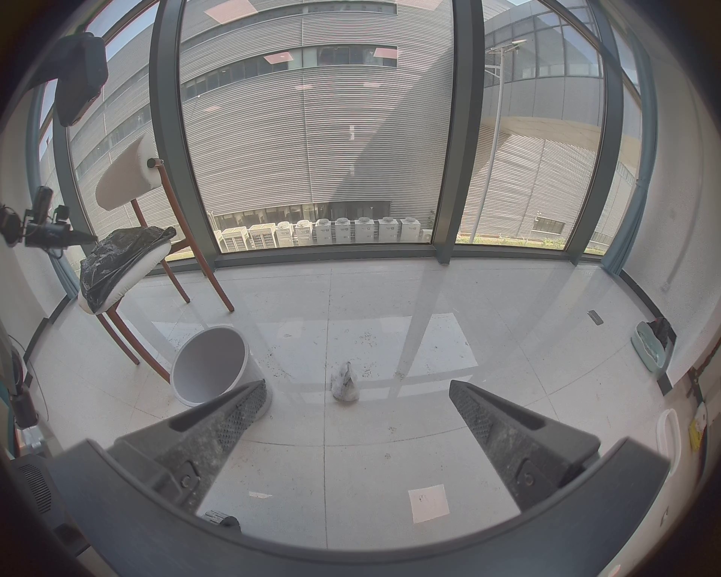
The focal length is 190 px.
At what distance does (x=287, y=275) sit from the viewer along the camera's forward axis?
1027mm

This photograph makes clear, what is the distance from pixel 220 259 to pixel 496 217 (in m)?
1.834

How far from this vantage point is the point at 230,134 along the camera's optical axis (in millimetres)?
706

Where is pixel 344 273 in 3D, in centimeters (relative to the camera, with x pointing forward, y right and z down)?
(103.5, -8.0, -9.4)

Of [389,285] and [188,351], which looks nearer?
[188,351]

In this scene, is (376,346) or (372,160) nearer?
(376,346)

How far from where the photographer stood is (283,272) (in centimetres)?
104.4

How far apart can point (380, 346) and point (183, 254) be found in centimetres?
155.2

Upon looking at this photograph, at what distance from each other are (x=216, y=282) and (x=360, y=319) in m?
0.637

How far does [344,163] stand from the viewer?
0.883 metres

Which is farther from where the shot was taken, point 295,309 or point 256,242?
point 256,242

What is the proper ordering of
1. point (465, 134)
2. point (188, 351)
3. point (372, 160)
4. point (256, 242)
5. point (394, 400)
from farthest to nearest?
point (256, 242), point (372, 160), point (465, 134), point (394, 400), point (188, 351)

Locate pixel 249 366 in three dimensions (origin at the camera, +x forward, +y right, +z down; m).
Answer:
(0.400, -0.258, 0.179)

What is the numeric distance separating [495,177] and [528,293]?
714 mm

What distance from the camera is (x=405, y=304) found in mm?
854

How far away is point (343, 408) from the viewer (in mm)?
528

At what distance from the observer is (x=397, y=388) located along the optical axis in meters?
0.576

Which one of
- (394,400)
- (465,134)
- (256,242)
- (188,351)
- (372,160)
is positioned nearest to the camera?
(188,351)

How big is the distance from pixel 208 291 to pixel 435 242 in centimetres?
138.2

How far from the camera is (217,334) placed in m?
0.460

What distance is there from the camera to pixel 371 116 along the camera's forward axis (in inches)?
29.01

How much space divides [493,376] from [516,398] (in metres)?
0.116

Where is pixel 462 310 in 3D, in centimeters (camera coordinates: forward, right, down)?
(82.1, 47.0, 8.8)
